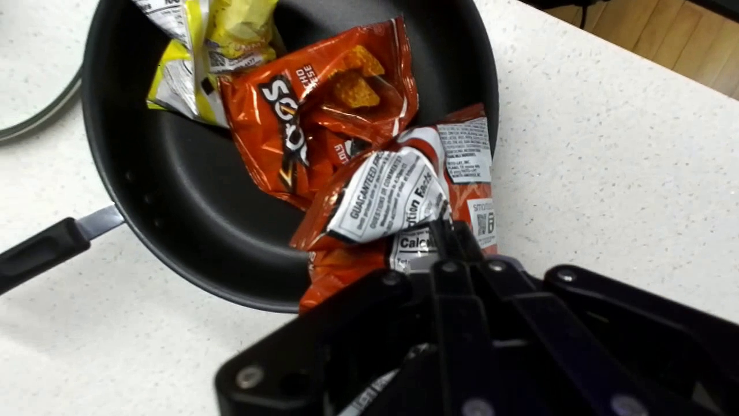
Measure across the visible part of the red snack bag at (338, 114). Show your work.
Real size ≈ 13.0 cm
Edges: (241, 152), (415, 86)
Apparent size = √((415 - 241)² + (152 - 86)²) = 186 px
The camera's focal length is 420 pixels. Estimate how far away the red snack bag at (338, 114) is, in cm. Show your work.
Distance = focal length · real size / apparent size = 420 · 13.0 / 186 = 29.4 cm
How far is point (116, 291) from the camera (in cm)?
37.8
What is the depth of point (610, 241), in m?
0.344
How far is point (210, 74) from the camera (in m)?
0.283
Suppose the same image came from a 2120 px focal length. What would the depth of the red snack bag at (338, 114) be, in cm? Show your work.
Distance = focal length · real size / apparent size = 2120 · 13.0 / 186 = 148.2 cm
